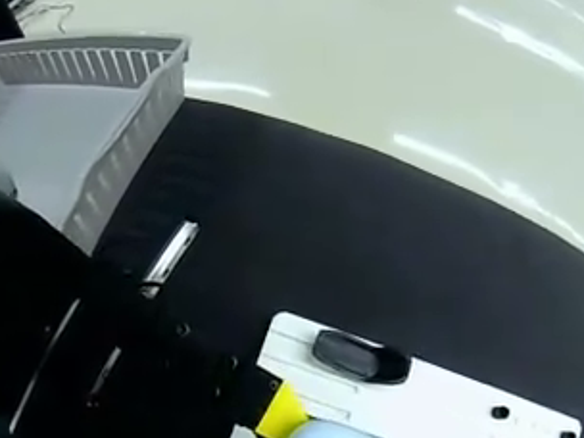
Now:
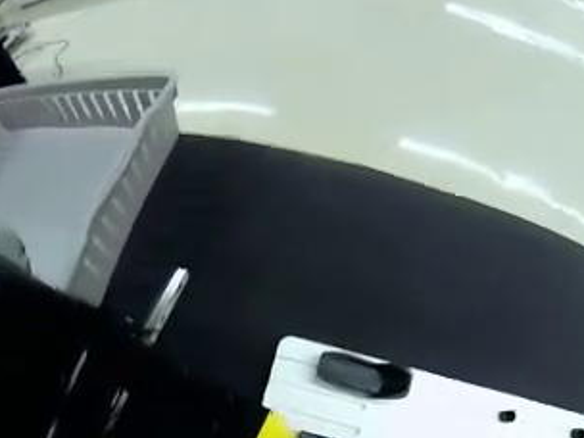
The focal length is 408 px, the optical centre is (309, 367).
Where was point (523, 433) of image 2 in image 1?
[514, 431]
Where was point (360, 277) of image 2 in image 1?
[361, 258]
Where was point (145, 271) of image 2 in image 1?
[138, 233]
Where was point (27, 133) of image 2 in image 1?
[27, 88]
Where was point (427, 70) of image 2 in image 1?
[433, 68]
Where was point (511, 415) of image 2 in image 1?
[505, 412]
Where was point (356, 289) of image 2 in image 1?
[356, 270]
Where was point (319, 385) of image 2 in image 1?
[313, 364]
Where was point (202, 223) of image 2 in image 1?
[202, 189]
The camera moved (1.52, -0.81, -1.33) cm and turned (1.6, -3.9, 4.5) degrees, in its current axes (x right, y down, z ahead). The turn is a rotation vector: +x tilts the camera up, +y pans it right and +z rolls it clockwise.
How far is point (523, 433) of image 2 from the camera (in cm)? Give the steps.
Match in image 1: (514, 431)
Lens distortion: too large to triangulate
Depth ≈ 30.8 cm
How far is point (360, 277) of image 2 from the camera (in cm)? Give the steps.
Match in image 1: (361, 258)
Lens distortion: small
Corrected for the turn = (361, 258) rotated by (-1.6, 3.9, -4.5) degrees = (381, 264)
Disparity in x = 381 − 360 = 21 px
Pixels from centre = 381 − 309 = 72 px
Depth = (focal length × move right − pixels from centre × move ahead) ÷ disparity = (408 × 1.52 − 72 × (-1.33)) ÷ 21 = (620.16 − (-95.76)) ÷ 21 = 715.92 ÷ 21 = 34.1 cm
